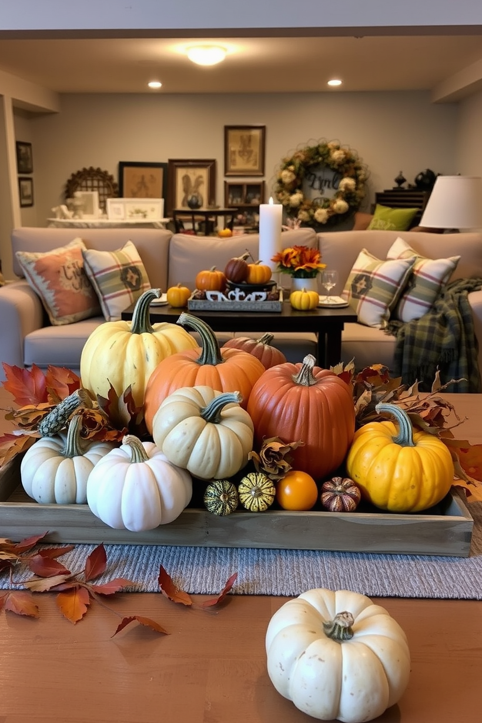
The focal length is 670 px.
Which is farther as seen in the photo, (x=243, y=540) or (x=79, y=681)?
(x=243, y=540)

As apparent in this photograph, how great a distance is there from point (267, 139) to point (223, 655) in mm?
7503

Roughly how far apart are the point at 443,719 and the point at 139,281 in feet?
10.6

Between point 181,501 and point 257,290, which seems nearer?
point 181,501

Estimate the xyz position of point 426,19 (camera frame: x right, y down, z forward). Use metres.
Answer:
(0.90, -1.67, 3.30)

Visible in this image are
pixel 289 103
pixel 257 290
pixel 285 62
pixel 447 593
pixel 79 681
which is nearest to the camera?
pixel 79 681

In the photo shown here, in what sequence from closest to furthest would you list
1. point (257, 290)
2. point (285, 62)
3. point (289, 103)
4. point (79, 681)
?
point (79, 681), point (257, 290), point (285, 62), point (289, 103)

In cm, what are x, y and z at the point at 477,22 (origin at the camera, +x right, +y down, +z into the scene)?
(115, -165, 329)

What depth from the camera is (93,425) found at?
0.88 metres

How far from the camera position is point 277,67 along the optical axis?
19.8 ft

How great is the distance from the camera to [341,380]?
94 cm

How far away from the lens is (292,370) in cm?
96

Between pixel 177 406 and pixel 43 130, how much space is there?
7.80 m

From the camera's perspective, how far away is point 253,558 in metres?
0.84

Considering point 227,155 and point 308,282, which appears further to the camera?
point 227,155

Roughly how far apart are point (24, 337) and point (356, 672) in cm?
302

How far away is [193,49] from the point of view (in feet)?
16.3

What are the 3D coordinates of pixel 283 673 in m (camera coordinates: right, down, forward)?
(0.04, 0.27, 0.58)

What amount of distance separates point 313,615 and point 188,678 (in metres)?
0.13

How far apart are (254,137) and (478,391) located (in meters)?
5.26

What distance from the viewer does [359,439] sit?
90 centimetres

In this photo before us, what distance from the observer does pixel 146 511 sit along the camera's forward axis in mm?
781

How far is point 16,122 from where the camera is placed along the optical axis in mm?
7363
